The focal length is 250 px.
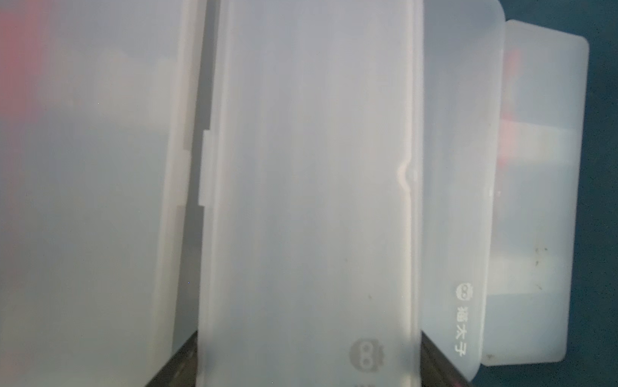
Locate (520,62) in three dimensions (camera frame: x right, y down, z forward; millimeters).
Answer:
(126, -73, 153)

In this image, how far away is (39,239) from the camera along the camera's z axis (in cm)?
7.8

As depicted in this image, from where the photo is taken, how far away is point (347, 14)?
3.54 inches

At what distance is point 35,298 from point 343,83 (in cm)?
11.7

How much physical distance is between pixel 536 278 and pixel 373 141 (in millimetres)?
151

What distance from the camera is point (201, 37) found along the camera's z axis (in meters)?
0.09

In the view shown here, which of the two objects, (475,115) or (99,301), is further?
(475,115)

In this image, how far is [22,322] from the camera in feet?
0.25

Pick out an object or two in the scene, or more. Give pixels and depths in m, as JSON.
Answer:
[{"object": "frosted case", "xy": [310, 175], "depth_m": 0.082}]

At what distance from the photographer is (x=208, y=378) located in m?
0.07

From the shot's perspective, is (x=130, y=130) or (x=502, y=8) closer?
(x=130, y=130)

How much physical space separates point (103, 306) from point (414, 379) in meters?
0.10

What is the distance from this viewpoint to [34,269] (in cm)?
7.7

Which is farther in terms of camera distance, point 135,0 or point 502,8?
point 502,8

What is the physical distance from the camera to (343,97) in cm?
8.7

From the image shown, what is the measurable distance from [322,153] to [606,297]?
7.63 inches

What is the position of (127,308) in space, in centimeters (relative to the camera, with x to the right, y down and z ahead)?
(-6.1, 3.6, 8.3)

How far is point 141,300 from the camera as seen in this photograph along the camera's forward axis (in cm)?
8.4
